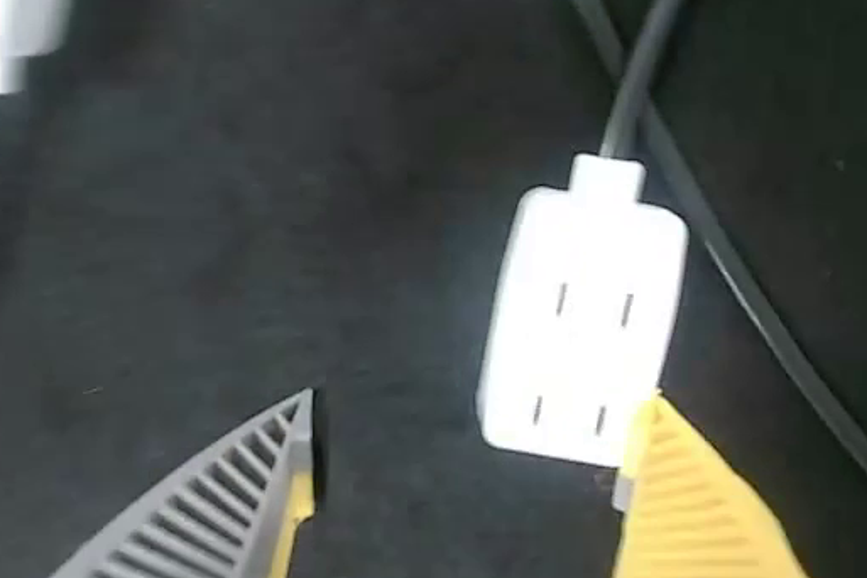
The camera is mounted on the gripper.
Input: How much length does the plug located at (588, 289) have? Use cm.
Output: 5.7
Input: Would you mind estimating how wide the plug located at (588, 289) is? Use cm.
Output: 3.1
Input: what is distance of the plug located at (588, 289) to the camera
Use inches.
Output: 5.5
